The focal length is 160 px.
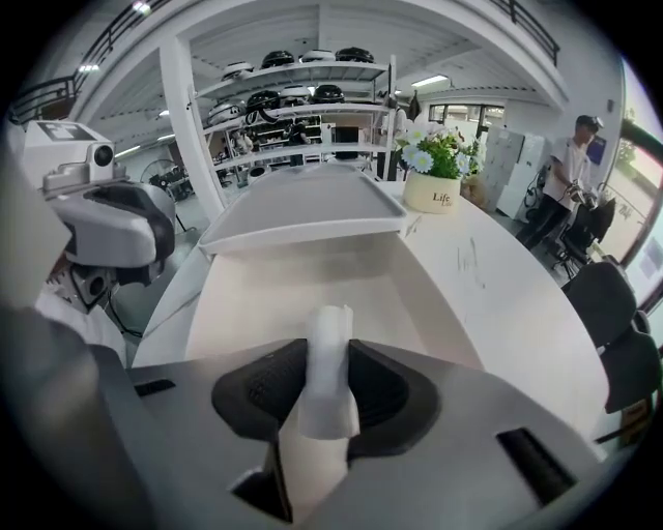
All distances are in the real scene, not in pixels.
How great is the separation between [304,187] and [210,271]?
0.15 meters

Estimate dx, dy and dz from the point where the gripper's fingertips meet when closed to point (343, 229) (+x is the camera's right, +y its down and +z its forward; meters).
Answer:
(0.017, -0.080, 0.016)

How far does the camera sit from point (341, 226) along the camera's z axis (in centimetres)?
12.2

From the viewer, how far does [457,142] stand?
0.600ft

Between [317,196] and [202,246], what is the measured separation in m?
0.13

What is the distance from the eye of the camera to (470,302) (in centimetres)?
14.6

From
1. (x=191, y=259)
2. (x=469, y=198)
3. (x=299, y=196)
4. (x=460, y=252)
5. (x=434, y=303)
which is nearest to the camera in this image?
(x=434, y=303)

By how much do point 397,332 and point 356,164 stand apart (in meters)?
2.59

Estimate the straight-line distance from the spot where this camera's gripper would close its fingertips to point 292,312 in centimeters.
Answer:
5.7

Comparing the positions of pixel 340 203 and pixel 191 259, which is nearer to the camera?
pixel 340 203

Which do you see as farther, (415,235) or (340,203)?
(415,235)

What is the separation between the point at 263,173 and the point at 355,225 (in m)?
2.04

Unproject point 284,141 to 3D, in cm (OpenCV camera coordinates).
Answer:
(-175.8, -467.2, 496.7)

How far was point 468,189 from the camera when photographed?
2.27 m

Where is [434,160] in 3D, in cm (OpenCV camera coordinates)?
(18.0, -17.8, 21.3)

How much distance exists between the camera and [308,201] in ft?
0.55

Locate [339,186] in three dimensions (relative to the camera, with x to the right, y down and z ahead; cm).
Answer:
(1.2, -10.1, 19.4)

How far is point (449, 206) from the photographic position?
27.9cm

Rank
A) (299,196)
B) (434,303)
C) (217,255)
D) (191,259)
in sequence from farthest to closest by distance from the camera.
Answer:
(191,259), (299,196), (217,255), (434,303)

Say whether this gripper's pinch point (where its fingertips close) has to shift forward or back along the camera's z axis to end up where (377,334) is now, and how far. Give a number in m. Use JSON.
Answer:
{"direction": "forward", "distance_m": 0.026}

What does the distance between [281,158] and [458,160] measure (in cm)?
612.2

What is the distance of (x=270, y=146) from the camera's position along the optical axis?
4.96 m

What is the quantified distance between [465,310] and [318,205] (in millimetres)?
201

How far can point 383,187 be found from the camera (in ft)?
1.37

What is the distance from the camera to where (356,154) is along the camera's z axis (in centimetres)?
230.0

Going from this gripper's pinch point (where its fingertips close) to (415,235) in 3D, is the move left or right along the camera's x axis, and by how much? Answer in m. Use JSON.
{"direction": "right", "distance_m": 0.151}

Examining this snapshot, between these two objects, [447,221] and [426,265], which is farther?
[447,221]
